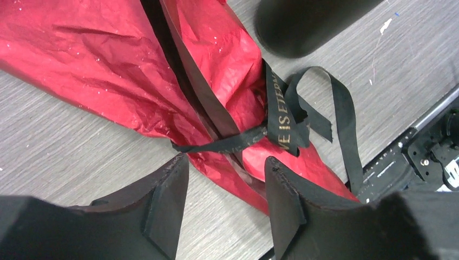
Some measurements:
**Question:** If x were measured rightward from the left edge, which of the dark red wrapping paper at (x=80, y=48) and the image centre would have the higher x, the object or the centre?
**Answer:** the centre

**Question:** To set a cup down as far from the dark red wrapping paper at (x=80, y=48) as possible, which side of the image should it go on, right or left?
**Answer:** right

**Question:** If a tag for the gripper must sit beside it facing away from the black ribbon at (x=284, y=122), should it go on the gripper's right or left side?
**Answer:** left

